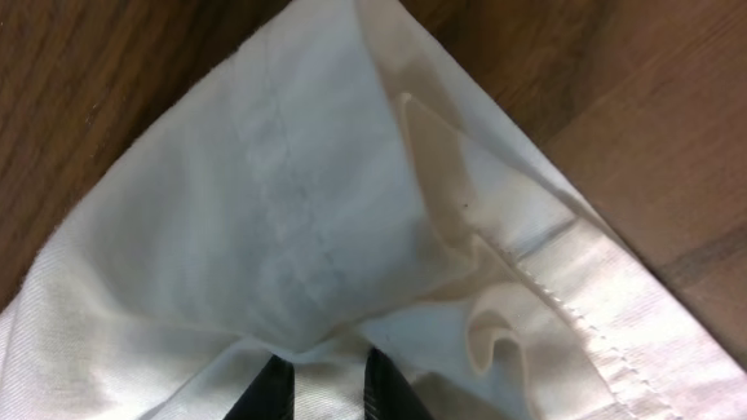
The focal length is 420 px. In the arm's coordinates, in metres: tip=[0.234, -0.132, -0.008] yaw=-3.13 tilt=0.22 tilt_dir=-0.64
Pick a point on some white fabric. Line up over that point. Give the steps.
White fabric: pixel (335, 215)
Where the gripper would land: (329, 382)
Gap right in the image ≈ 0.001 m
Gap up in the image ≈ 0.040 m
Image right, in the arm's axes = (cos(yaw), sin(yaw)) = (cos(-3.13), sin(-3.13)) = (-1.000, -0.012)
Image up, in the arm's axes = (-sin(yaw), cos(yaw)) = (0.012, -1.000)
Move = gap right * image right + gap up * image up = 0.001 * (-1.000, -0.012) + 0.040 * (0.012, -1.000) = (-0.001, -0.040) m
New position = tip + move = (0.234, -0.132) + (-0.001, -0.040) = (0.233, -0.172) m
Length of the move = sqrt((-0.001)^2 + (-0.040)^2) = 0.040 m
Lined up already (within 0.02 m)? 0.040 >= 0.02, so no
